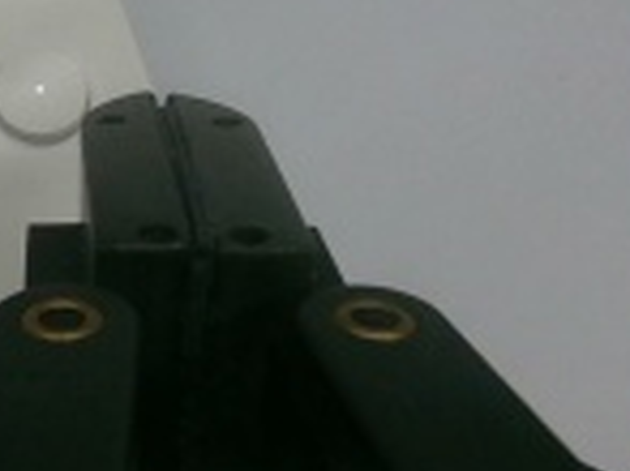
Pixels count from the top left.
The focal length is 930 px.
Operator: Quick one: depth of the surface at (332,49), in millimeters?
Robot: about 186 millimeters
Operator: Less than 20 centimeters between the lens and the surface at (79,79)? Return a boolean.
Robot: true
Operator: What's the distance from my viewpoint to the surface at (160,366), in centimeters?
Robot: about 8.3 centimeters
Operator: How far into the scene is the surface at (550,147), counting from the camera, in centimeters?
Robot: about 19.1 centimeters
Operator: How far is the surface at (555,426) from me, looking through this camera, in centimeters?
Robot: about 17.3 centimeters
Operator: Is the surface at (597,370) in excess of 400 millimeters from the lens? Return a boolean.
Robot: false
